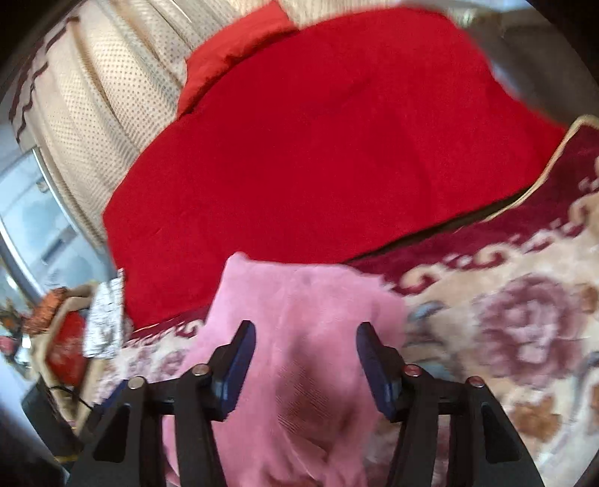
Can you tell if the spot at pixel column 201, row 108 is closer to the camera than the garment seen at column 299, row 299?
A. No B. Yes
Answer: A.
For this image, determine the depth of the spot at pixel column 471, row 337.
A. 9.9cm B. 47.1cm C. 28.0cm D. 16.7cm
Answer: D.
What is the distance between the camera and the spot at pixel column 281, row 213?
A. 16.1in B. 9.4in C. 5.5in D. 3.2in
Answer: A.
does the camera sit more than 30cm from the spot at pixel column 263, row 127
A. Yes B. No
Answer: A.
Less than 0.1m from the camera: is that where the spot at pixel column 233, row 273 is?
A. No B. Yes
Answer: A.
